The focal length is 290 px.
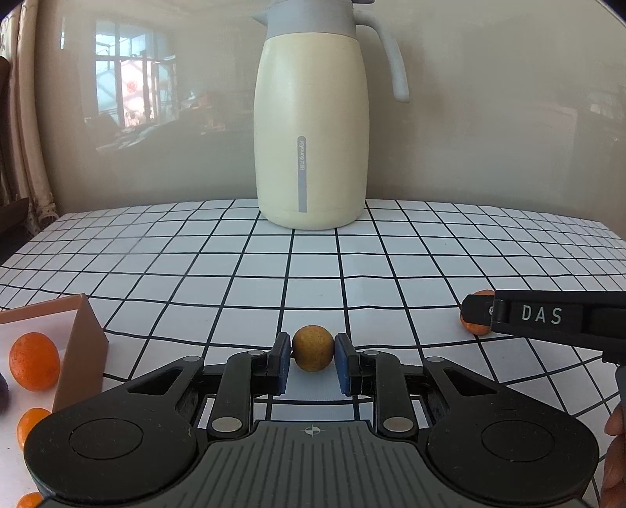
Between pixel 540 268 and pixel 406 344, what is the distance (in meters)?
0.214

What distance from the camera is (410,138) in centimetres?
38.3

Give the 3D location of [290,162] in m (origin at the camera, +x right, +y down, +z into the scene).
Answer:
(-0.022, -0.106, 0.274)

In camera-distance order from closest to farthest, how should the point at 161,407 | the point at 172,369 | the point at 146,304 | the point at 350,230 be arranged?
the point at 161,407, the point at 172,369, the point at 146,304, the point at 350,230

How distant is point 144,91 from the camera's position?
341mm

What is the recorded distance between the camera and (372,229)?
32.2 centimetres

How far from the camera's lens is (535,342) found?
170 mm

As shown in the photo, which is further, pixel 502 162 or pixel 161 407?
pixel 502 162

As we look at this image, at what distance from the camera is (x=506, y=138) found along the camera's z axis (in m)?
0.366

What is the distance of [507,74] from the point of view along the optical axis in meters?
0.307

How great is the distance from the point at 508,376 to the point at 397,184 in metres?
0.335

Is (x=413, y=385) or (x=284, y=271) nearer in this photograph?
(x=413, y=385)

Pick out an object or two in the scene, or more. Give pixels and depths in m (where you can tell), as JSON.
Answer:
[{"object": "small round yellow-brown fruit", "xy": [313, 347], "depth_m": 0.138}, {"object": "orange fruit", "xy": [34, 361]}, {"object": "brown cardboard box", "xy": [80, 351], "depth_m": 0.124}, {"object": "tall cream thermos jug", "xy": [313, 129], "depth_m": 0.257}]

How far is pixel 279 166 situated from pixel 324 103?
7.8cm

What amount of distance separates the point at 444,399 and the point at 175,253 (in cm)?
27.9

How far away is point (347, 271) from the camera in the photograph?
0.832 ft

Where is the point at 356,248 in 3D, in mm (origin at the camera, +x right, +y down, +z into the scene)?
(43, -21, 286)

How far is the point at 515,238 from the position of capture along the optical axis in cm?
31.3
